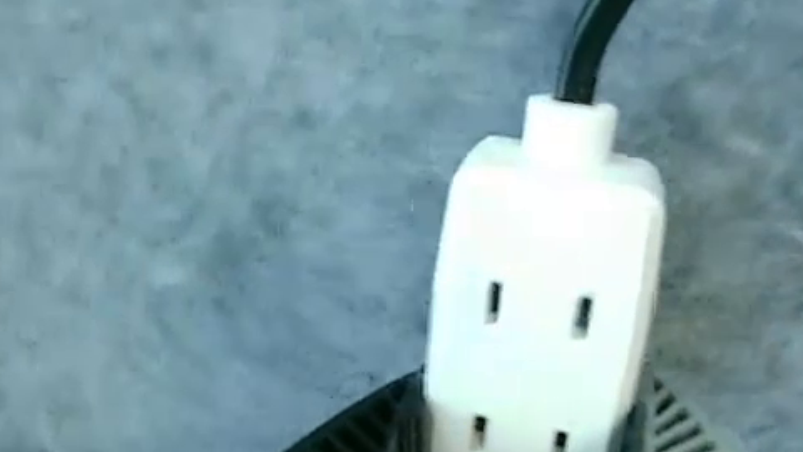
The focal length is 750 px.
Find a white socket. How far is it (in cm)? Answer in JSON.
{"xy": [549, 293], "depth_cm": 11.2}
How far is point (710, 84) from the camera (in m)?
0.120
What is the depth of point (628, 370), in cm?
11.4
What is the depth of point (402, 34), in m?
0.130
